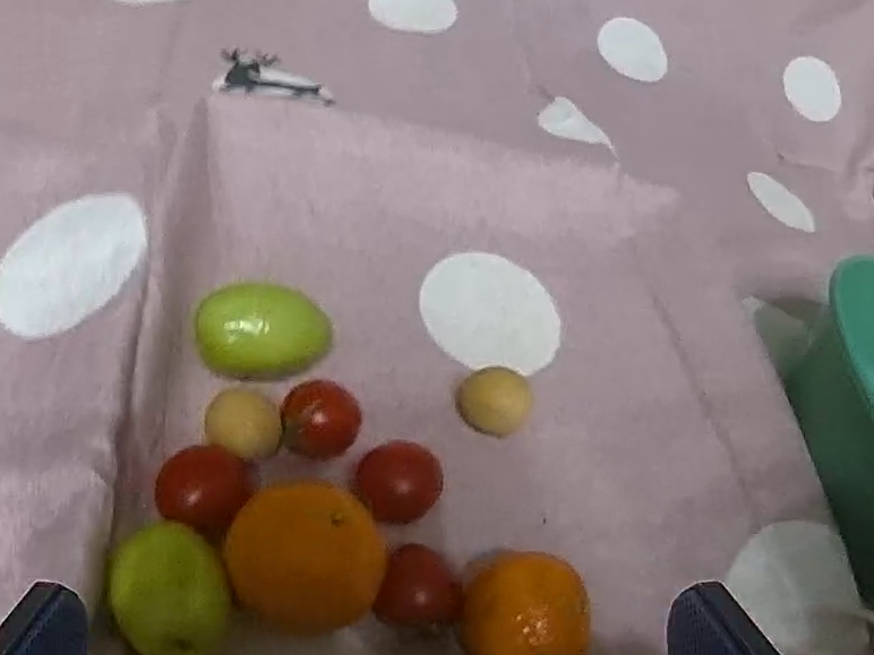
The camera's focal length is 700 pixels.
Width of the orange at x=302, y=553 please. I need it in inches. 1.7 inches.
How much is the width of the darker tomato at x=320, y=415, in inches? 1.1 inches.
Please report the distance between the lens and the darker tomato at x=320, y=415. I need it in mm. 232 millimetres.
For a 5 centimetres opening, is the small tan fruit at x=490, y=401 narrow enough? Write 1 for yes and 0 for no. 1
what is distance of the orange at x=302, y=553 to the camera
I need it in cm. 18.1 centimetres.
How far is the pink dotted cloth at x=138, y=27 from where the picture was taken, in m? 0.395 metres.
